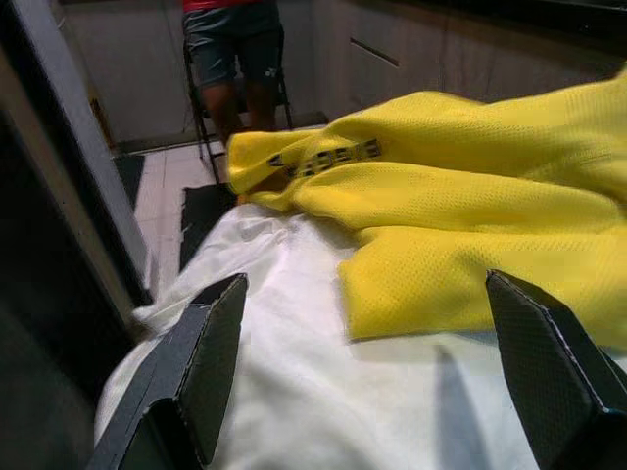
Estimate how far from the lens the spot at (x=267, y=308) is. Report lengths in centimeters. Number only.
16.6
in the picture how much farther away the spot at (x=540, y=182) is than the white cloth at (x=293, y=392)
Report lengths in centimeters. Number only.
3.6
how far is it the spot at (x=533, y=372) to the white cloth at (x=293, y=392)
Report lengths in centimeters. Number only.
7.8
How far is the spot at (x=533, y=372) from me, looking through this camera (centimeters)? Number only.
8.5
Looking at this photo, what's the depth of the yellow shirt at (x=451, y=214) (centimeters)? Number only.
16.5
Find the distance between the spot at (x=266, y=354) and the yellow shirt at (x=451, y=214). Report lengths in centimeters. Number only.
9.2
Estimate the distance from the camera to the spot at (x=472, y=288). Report lengths in centimeters. Number only.
14.1
